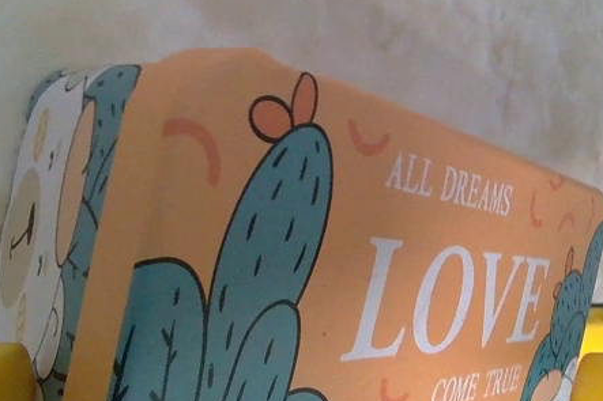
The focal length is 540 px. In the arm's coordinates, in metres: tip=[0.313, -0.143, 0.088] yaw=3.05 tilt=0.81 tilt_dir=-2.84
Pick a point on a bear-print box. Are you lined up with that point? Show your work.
Bear-print box: at (281, 290)
Spot straight below the gripper: (305, 377)
Offset right in the image ≈ -0.006 m
Offset up in the image ≈ 0.018 m
Image right, in the arm's axes = (cos(yaw), sin(yaw)) = (cos(3.05), sin(3.05)) = (-0.996, 0.091)
Image up, in the arm's axes = (-sin(yaw), cos(yaw)) = (-0.091, -0.996)
Move = offset right × image right + offset up × image up = -0.006 × (-0.996, 0.091) + 0.018 × (-0.091, -0.996) = (0.004, -0.018) m
Goal = tip + move = (0.313, -0.143) + (0.004, -0.018) = (0.317, -0.161) m
Length of the move = √(0.004² + (-0.018)²) = 0.018 m
Lined up (within 0.02 m)? 0.018 < 0.02, so yes
